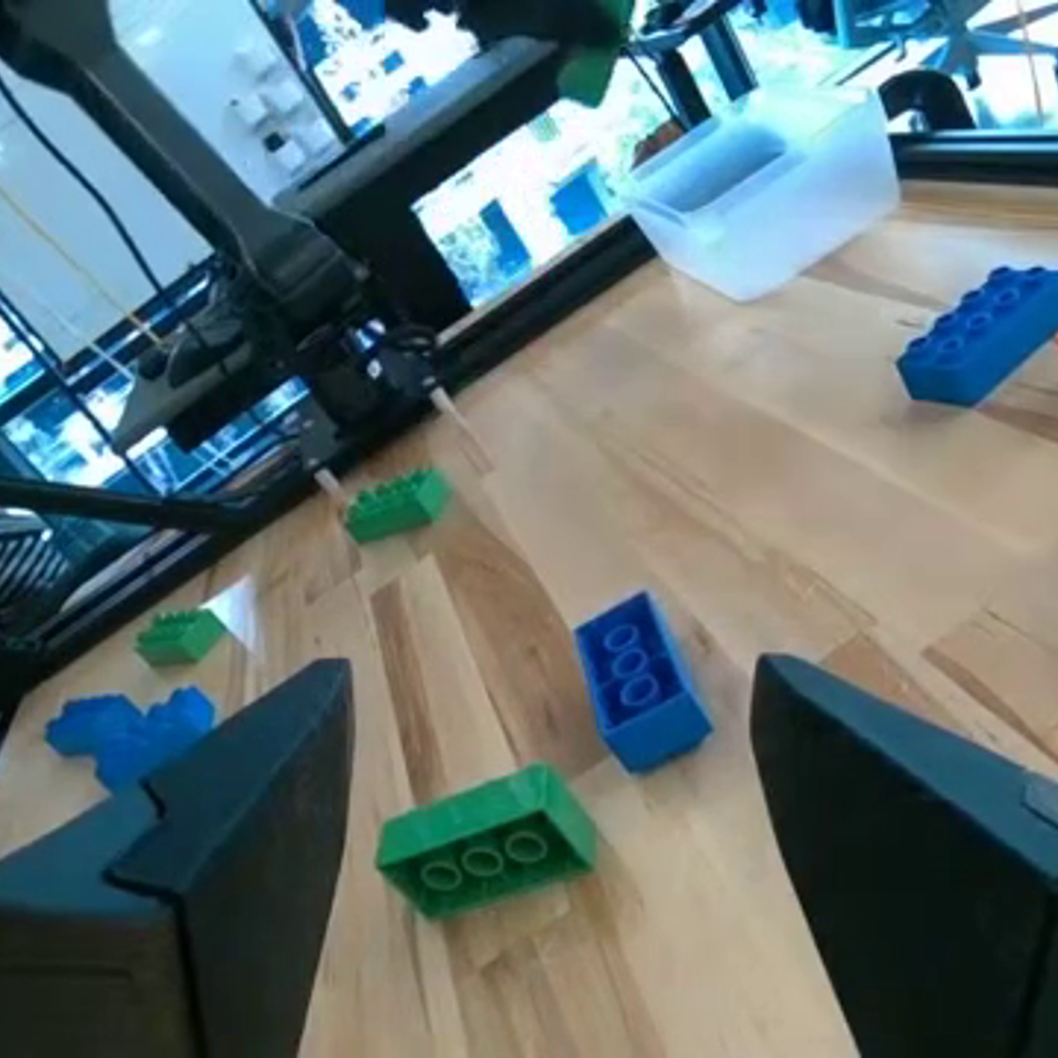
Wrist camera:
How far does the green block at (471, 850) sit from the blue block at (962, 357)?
26.5 centimetres
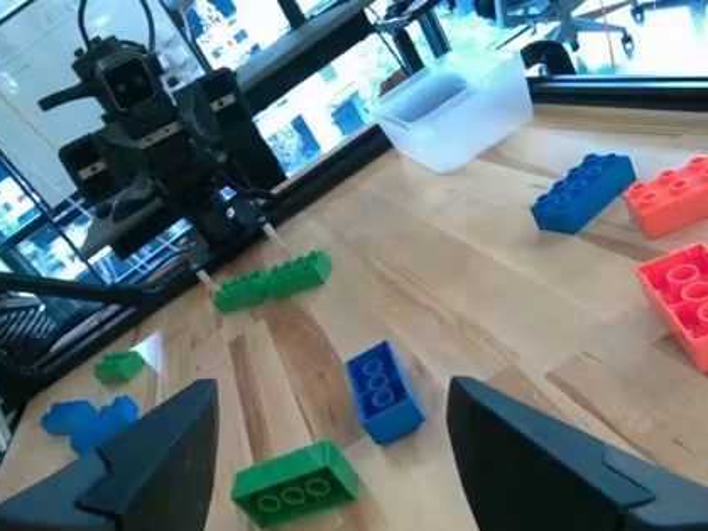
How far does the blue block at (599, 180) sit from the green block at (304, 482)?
28.5 centimetres
